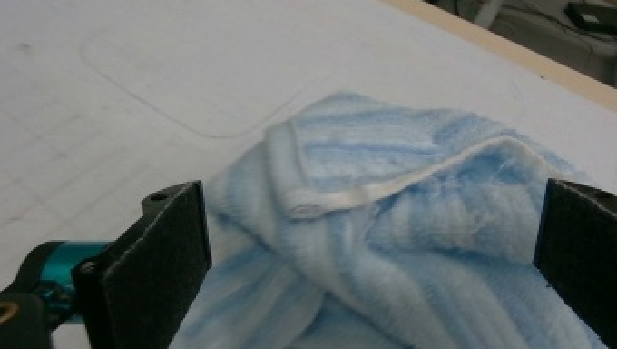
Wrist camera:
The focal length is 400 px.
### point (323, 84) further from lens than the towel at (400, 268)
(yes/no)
Yes

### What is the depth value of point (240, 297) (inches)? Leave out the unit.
5.5

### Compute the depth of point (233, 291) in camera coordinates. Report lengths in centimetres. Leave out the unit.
14.1

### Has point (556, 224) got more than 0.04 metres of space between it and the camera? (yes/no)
Yes

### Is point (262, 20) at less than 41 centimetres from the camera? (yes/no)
Yes

